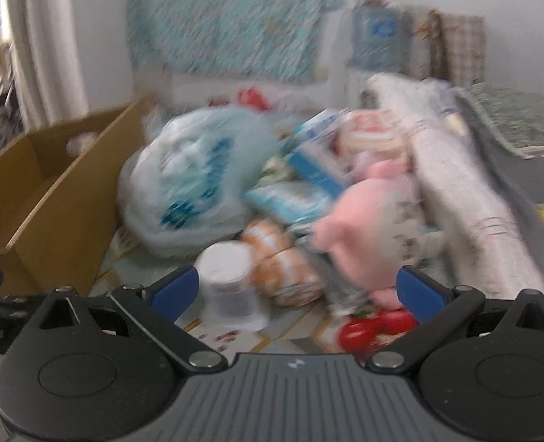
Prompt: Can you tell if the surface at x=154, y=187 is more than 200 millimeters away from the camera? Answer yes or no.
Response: yes

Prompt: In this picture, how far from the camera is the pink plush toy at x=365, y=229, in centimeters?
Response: approx. 23.2 centimeters

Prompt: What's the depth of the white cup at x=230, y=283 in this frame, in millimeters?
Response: approx. 239 millimeters

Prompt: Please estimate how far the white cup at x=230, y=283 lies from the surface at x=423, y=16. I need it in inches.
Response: approx. 68.8 inches

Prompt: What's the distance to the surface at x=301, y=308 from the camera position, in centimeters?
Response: approx. 28.1 centimeters

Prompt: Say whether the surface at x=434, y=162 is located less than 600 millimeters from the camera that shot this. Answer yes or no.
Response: yes

